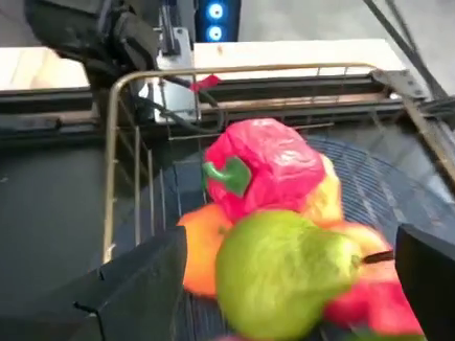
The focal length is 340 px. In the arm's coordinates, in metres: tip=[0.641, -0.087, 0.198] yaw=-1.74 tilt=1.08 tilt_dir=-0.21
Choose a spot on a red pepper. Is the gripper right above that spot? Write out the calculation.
Red pepper: pixel (268, 166)
Going straight down, the gripper lands at: (275, 320)
Gap right in the picture ≈ -0.005 m
Gap up in the picture ≈ 0.078 m
Picture right, in the arm's axes = (cos(yaw), sin(yaw)) = (cos(-1.74), sin(-1.74)) = (-0.168, -0.986)
Picture up, in the arm's axes = (-sin(yaw), cos(yaw)) = (0.986, -0.168)
Move = gap right × picture right + gap up × picture up = -0.005 × (-0.168, -0.986) + 0.078 × (0.986, -0.168) = (0.078, -0.008) m
Goal = tip + move = (0.641, -0.087) + (0.078, -0.008) = (0.719, -0.095) m
Length of the move = √(0.078² + (-0.008)²) = 0.078 m
Lined up (within 0.02 m)? 0.078 ≥ 0.02, so no
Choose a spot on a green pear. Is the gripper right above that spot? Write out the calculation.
Green pear: pixel (283, 273)
Going straight down, the gripper lands at: (275, 320)
Gap right in the picture ≈ 0.003 m
Gap up in the picture ≈ 0.019 m
Picture right, in the arm's axes = (cos(yaw), sin(yaw)) = (cos(-1.74), sin(-1.74)) = (-0.168, -0.986)
Picture up, in the arm's axes = (-sin(yaw), cos(yaw)) = (0.986, -0.168)
Move = gap right × picture right + gap up × picture up = 0.003 × (-0.168, -0.986) + 0.019 × (0.986, -0.168) = (0.018, -0.006) m
Goal = tip + move = (0.641, -0.087) + (0.018, -0.006) = (0.659, -0.093) m
Length of the move = √(0.018² + (-0.006)²) = 0.019 m
Lined up (within 0.02 m)? 0.019 < 0.02, so yes
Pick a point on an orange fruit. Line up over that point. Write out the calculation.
Orange fruit: pixel (203, 251)
Going straight down, the gripper lands at: (275, 320)
Gap right in the picture ≈ -0.043 m
Gap up in the picture ≈ 0.055 m
Picture right, in the arm's axes = (cos(yaw), sin(yaw)) = (cos(-1.74), sin(-1.74)) = (-0.168, -0.986)
Picture up, in the arm's axes = (-sin(yaw), cos(yaw)) = (0.986, -0.168)
Move = gap right × picture right + gap up × picture up = -0.043 × (-0.168, -0.986) + 0.055 × (0.986, -0.168) = (0.061, 0.033) m
Goal = tip + move = (0.641, -0.087) + (0.061, 0.033) = (0.702, -0.054) m
Length of the move = √(0.061² + 0.033²) = 0.069 m
Lined up before moving (within 0.02 m)? 0.069 ≥ 0.02, so no
